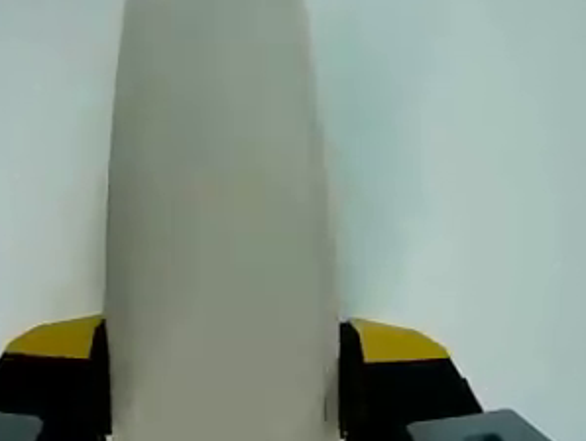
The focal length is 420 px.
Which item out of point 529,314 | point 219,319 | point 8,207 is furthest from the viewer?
point 529,314

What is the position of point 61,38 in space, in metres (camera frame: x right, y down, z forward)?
(-0.090, -0.069, 0.132)

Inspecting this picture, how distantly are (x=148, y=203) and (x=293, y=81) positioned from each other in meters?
0.051

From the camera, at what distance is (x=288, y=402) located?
0.093 metres

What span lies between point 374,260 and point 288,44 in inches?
2.98

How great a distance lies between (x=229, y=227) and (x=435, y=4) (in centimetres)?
14.3

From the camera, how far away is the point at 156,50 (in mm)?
104

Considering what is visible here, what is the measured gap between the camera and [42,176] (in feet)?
0.407

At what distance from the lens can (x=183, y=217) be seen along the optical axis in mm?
97

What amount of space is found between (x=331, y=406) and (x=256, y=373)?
21 mm

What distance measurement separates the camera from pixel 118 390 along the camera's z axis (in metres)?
0.086

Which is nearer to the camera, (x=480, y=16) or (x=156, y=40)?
(x=156, y=40)

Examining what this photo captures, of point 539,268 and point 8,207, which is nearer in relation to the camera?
point 8,207

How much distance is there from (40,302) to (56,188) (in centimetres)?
4.0

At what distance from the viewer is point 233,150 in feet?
0.335

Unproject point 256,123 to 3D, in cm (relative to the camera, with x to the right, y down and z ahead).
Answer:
(-0.9, -2.5, 10.5)

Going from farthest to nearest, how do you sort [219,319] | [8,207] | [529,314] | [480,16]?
[480,16], [529,314], [8,207], [219,319]

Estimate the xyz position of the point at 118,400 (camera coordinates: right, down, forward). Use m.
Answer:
(-0.038, 0.044, 0.086)

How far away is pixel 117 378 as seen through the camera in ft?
0.285

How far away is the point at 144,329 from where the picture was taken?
0.297ft

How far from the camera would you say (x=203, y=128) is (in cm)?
10.2

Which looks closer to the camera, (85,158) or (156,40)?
(156,40)

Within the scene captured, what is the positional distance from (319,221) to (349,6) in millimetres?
102
